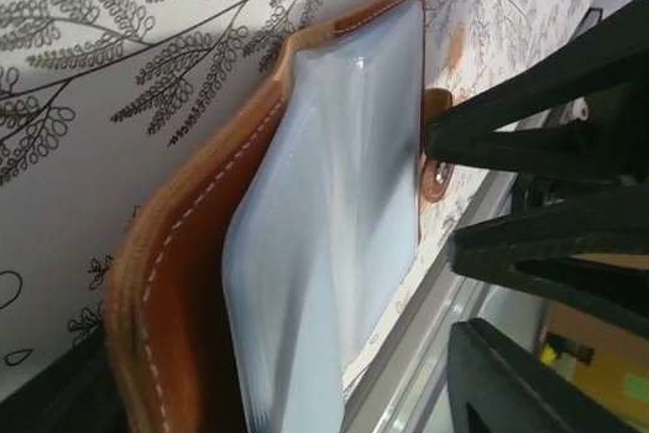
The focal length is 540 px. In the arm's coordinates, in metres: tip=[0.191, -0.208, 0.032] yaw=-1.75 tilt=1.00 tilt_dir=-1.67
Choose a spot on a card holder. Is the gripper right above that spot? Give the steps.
Card holder: at (171, 229)
Where the gripper would land: (301, 346)
Error right in the image ≈ -0.023 m
Error up in the image ≈ 0.033 m
Image right, in the arm's axes = (cos(yaw), sin(yaw)) = (cos(-1.75), sin(-1.75)) = (-0.178, -0.984)
Image up, in the arm's axes = (-sin(yaw), cos(yaw)) = (0.984, -0.178)
Move = error right · image right + error up · image up = -0.023 · (-0.178, -0.984) + 0.033 · (0.984, -0.178) = (0.037, 0.017) m
Goal = tip + move = (0.191, -0.208) + (0.037, 0.017) = (0.228, -0.191) m
Distance to move = √(0.037² + 0.017²) = 0.041 m
Lined up (within 0.02 m)? 0.041 ≥ 0.02, so no
